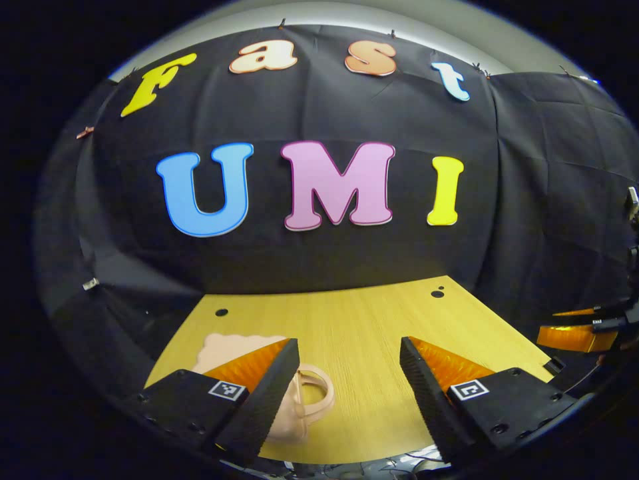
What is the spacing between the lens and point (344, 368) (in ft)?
1.49

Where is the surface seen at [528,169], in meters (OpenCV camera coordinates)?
(0.917, -0.383, 0.569)

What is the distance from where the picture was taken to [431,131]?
602mm

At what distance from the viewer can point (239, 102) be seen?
496 mm

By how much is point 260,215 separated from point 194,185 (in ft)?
0.82

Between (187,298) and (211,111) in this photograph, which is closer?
(211,111)

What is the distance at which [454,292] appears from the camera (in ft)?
2.30

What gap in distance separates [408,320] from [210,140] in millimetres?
884

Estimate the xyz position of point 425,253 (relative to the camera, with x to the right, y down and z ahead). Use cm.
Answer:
(40.4, 5.7, 76.2)

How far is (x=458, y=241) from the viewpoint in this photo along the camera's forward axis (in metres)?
0.77

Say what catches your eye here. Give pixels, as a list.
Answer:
- suitcase [303,407]

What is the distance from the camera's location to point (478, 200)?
715 millimetres

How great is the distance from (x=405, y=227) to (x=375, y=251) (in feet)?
0.48

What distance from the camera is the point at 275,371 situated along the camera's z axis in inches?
3.73

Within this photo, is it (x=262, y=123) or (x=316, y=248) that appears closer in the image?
(x=262, y=123)

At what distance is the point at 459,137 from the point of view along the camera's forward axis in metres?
0.62

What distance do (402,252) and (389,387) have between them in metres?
0.53
